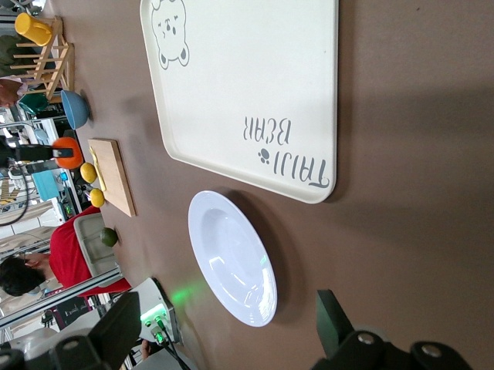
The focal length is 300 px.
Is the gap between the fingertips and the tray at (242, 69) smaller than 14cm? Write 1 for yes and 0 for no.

0

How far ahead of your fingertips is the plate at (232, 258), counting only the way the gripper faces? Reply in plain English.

The along-axis distance from the fingertips to the plate at (232, 258) works out to 32.0cm.

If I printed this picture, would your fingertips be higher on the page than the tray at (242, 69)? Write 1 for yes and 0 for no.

0.

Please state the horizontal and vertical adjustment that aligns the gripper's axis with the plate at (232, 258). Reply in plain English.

The sideways and vertical offset from the gripper's axis to the plate at (232, 258) is 1.3cm to the left and 9.7cm down.

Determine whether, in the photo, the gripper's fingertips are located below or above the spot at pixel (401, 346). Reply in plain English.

In the photo, the gripper's fingertips are above the spot at pixel (401, 346).

